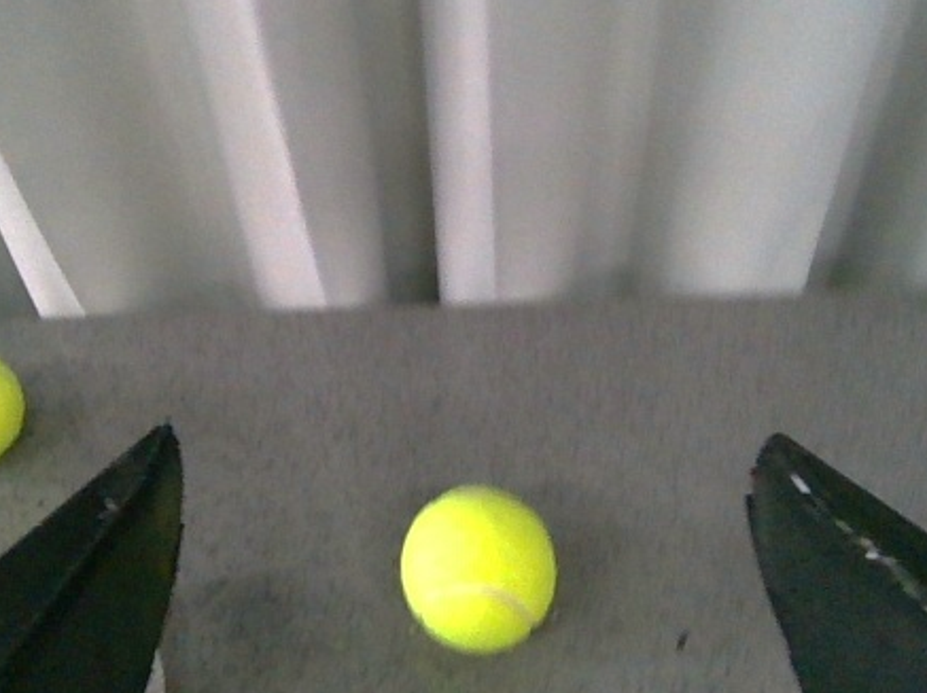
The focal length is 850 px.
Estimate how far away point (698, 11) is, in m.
0.445
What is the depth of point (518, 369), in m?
0.514
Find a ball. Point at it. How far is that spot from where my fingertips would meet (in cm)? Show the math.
Where the fingertips would meet: pixel (451, 454), depth ≈ 10.0 cm
Ball: pixel (480, 571), depth ≈ 34.9 cm
Forward = object depth − fingertip depth = 34.9 − 10.0 = 24.9 cm
Right of the fingertips ≈ 3.2 cm
Down from the fingertips ≈ 10.5 cm
Straight-line distance = √(forward² + right² + down²) = √(24.9² + 3.2² + 10.5²) = 27.2 cm
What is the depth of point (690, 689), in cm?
35.8
